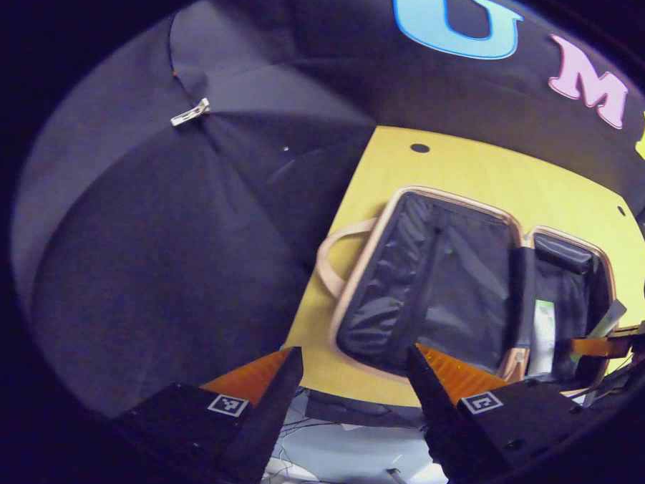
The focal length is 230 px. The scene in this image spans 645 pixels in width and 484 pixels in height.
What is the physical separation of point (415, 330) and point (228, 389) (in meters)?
0.20

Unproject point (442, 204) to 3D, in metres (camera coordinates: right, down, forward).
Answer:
(0.172, -0.064, 0.296)

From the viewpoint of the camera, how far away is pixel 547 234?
0.22m

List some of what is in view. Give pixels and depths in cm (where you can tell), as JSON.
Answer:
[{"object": "suitcase", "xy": [367, 271], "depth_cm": 24.6}, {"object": "yellow table", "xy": [467, 171]}]

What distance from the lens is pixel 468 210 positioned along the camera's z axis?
283 mm

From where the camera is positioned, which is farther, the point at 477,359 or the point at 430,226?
the point at 430,226

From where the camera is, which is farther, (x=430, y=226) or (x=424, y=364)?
(x=430, y=226)

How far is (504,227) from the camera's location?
10.17 inches

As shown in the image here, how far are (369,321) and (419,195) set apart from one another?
21.1 cm

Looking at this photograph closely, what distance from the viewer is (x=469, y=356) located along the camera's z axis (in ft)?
0.59

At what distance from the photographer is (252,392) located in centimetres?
8.2

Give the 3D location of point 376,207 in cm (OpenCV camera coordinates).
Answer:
(9.1, -6.6, 37.5)

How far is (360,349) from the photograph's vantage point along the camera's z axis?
21.0 cm

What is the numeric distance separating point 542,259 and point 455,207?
0.17 m

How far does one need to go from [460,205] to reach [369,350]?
26.0cm

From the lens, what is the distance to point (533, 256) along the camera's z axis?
8.12 inches

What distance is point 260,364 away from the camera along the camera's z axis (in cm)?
11.2

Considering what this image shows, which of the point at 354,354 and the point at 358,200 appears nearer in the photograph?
the point at 354,354
